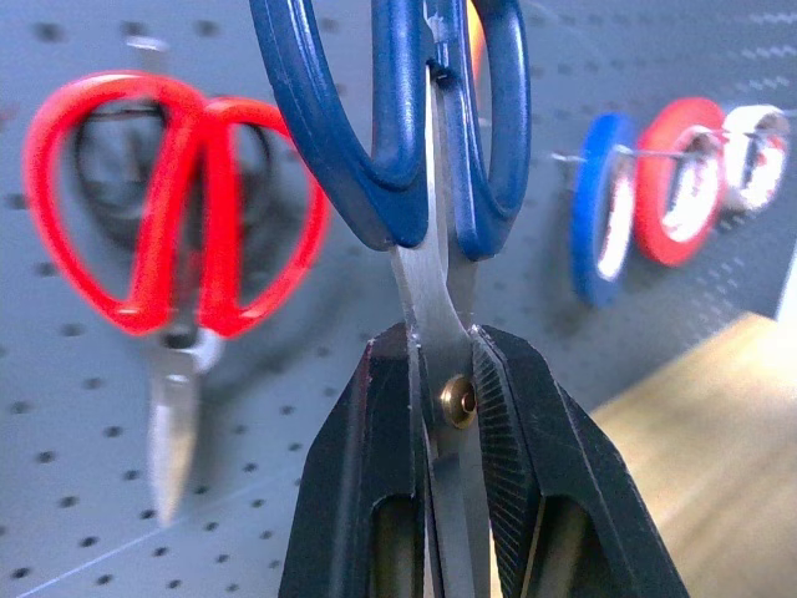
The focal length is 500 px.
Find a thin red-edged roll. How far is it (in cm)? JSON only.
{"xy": [679, 198], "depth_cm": 37.3}
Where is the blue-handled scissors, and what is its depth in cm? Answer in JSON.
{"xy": [450, 439], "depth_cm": 9.5}
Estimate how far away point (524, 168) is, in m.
0.12
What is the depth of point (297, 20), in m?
0.07
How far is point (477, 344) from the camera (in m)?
0.09
